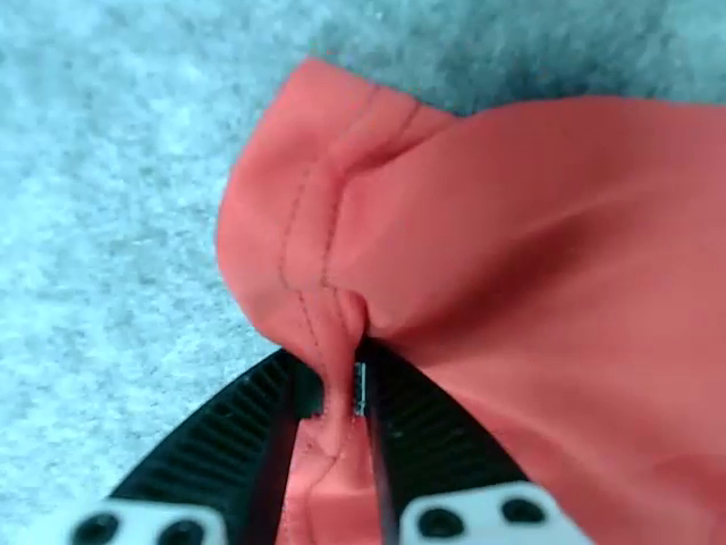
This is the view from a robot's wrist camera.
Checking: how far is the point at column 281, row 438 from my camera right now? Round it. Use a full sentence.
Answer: Measured from the camera, the point at column 281, row 438 is 10 centimeters away.
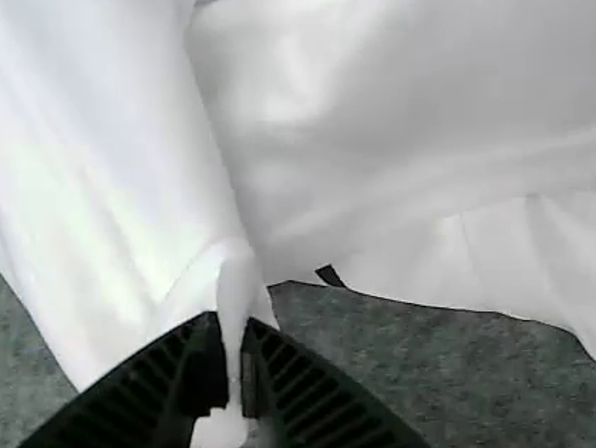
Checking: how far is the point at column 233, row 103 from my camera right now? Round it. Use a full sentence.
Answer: Measured from the camera, the point at column 233, row 103 is 16 centimeters away.
